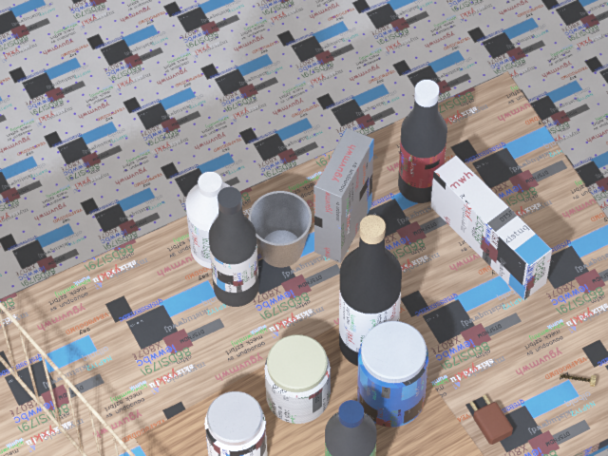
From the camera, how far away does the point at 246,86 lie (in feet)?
13.340

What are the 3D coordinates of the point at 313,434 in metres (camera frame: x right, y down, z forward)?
(0.013, 0.261, 2.783)

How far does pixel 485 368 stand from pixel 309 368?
0.254 m

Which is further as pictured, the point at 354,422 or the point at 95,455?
the point at 95,455

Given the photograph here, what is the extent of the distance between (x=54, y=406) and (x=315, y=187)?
1.392 feet

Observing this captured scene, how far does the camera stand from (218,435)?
264.1 cm

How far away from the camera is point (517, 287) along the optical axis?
2870 millimetres

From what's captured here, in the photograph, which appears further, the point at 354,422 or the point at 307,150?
the point at 307,150

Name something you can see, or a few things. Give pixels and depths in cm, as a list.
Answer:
- box (343, 195): 276.4 cm
- plug (492, 422): 276.9 cm

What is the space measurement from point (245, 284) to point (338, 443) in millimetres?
306

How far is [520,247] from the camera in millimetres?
2811

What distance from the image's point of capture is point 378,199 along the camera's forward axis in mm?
2956

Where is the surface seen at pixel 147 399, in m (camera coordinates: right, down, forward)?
(-0.199, 0.219, 2.812)

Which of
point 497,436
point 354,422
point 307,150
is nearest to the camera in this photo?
point 354,422

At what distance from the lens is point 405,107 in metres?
4.040

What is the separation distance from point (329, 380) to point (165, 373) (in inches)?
8.81

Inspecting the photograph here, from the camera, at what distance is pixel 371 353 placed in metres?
2.683

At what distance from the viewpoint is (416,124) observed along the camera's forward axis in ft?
9.223
